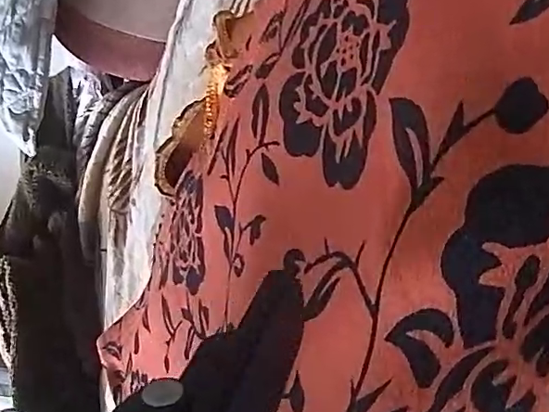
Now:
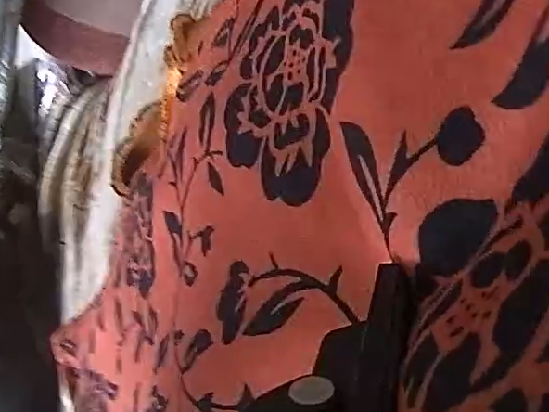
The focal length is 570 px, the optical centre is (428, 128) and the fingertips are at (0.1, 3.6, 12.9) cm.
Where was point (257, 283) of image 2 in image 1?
[311, 269]
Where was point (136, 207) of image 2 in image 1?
[184, 204]
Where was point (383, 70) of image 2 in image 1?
[438, 48]
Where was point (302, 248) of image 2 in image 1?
[357, 229]
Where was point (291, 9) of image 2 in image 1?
out of view
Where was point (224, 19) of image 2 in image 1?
[273, 12]
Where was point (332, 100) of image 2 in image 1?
[383, 81]
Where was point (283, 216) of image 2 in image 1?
[339, 200]
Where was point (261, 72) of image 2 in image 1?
[314, 61]
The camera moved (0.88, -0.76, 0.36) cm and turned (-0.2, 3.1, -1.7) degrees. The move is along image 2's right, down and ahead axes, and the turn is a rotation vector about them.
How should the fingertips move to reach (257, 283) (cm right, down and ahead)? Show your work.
In image 1: (311, 269)
Lens distortion: too large to triangulate
Estimated depth ≈ 16.1 cm
Right of the camera ≈ -5.1 cm
Down from the camera ≈ 4.7 cm
Offset = (right, down, depth) - fingertips = (-5.1, 4.7, 16.1) - (0.1, 3.6, 12.9) = (-5.2, 1.1, 3.2) cm
Would closing now pinch that exact spot? no
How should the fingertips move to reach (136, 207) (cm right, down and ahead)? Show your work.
In image 1: (184, 204)
Lens distortion: too large to triangulate
Estimated depth ≈ 28.7 cm
Right of the camera ≈ -16.3 cm
Down from the camera ≈ 4.4 cm
Offset = (right, down, depth) - fingertips = (-16.3, 4.4, 28.7) - (0.1, 3.6, 12.9) = (-16.4, 0.8, 15.8) cm
Would closing now pinch that exact spot? no
